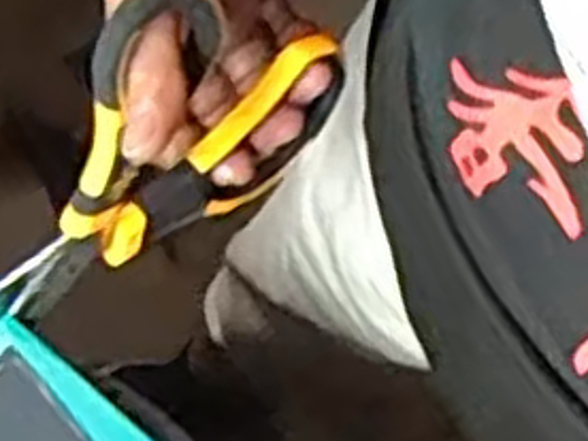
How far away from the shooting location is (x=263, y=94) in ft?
1.56

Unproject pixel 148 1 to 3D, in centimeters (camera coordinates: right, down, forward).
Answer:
(-4.3, -6.5, 40.6)

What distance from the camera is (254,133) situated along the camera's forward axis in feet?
1.56

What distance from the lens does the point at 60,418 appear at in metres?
0.45

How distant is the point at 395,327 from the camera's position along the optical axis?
1.920ft

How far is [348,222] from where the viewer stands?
1.923ft

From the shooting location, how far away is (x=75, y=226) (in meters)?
0.45

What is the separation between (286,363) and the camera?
856 millimetres

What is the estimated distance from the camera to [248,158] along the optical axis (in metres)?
0.48

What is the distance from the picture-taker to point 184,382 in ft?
3.38
